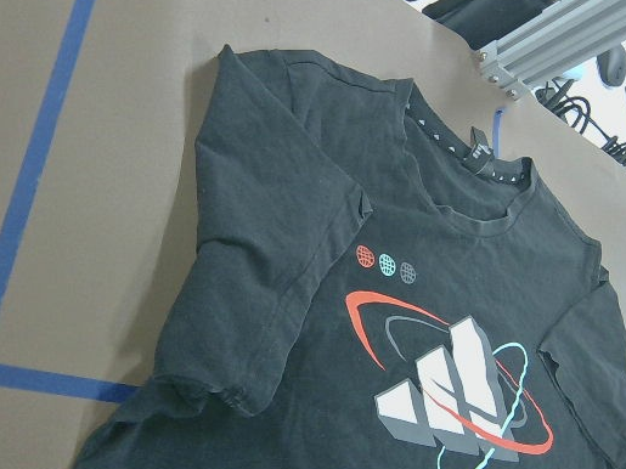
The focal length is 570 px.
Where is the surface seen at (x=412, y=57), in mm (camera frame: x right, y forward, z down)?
(94, 539, -167)

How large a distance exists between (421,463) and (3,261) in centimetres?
30.3

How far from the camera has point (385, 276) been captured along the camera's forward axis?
433mm

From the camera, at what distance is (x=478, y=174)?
21.51 inches

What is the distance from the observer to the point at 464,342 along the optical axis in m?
0.468

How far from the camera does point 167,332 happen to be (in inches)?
11.44

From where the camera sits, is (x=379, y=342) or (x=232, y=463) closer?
(x=232, y=463)

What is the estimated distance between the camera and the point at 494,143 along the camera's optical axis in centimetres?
58.6

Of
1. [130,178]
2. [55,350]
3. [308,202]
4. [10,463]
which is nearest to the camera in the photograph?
[10,463]

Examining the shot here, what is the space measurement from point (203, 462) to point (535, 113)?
1.780ft

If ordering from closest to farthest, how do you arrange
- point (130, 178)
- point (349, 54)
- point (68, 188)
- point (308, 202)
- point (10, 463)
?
point (10, 463)
point (68, 188)
point (130, 178)
point (308, 202)
point (349, 54)

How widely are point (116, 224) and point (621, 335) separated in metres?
0.539

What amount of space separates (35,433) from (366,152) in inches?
12.03

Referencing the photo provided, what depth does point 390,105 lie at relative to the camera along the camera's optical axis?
1.594 feet

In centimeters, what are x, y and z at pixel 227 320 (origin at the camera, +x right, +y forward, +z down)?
(-4.7, 30.9, 4.7)

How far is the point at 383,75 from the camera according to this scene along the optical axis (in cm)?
50.5

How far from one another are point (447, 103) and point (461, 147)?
0.157ft

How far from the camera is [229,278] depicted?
1.047 ft

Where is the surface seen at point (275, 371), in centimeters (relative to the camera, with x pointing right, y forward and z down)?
(-2.2, 32.5, 7.9)

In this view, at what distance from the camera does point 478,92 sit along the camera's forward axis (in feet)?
1.942

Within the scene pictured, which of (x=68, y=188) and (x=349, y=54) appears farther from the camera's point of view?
(x=349, y=54)

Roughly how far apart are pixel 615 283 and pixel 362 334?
1.385 ft

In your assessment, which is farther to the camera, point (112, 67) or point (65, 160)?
point (112, 67)
